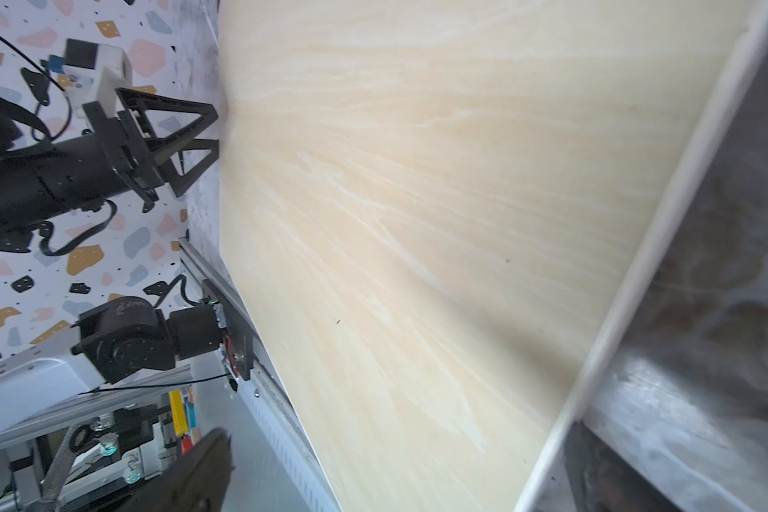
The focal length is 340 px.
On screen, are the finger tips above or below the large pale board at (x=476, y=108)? below
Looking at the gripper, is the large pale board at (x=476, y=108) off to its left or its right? right
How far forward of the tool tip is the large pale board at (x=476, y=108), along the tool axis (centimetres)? 7.3 cm
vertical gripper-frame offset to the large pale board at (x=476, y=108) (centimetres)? 7.7 cm up
